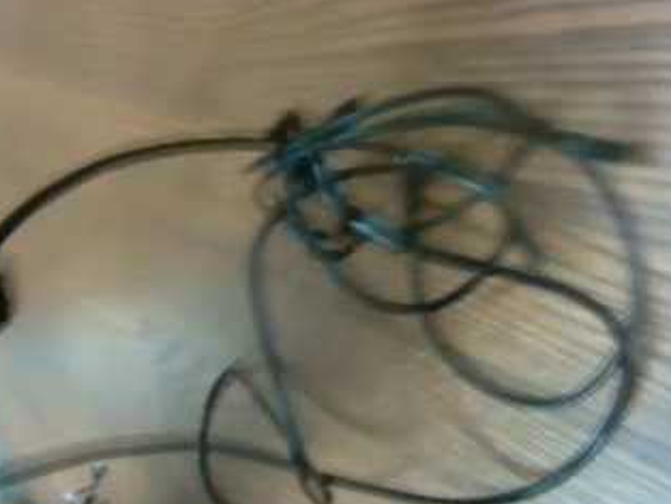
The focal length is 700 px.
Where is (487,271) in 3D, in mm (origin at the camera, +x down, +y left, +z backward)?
(10, -71, -335)

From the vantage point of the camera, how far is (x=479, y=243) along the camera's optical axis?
0.338 m

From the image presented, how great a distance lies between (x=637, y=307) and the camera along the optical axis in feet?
0.956

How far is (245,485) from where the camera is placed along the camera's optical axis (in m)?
0.459

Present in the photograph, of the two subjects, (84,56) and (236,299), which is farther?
(84,56)

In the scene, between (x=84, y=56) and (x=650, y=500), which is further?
(x=84, y=56)

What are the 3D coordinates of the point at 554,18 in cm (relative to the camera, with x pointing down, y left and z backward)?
(-9.9, -9.3, -31.0)

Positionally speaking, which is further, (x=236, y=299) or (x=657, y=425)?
(x=236, y=299)

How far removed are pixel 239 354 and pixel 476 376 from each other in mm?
176

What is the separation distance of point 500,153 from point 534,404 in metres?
0.116

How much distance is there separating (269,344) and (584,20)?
0.251 m

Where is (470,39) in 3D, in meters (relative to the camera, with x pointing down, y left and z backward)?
(-0.099, -0.062, -0.337)

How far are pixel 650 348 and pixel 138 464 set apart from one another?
0.410m

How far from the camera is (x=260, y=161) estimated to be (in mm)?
436

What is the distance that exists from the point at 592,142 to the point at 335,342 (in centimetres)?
17.6

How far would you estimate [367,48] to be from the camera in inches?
14.87

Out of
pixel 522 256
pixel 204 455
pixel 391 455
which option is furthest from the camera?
pixel 204 455

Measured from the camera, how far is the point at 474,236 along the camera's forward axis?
0.339m

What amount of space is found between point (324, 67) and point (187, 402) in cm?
25.7

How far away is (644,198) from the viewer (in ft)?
0.947

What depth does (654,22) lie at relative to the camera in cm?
28.4

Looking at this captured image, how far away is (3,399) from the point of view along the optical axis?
728mm

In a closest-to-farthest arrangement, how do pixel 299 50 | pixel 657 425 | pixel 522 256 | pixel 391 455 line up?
pixel 657 425 < pixel 522 256 < pixel 391 455 < pixel 299 50
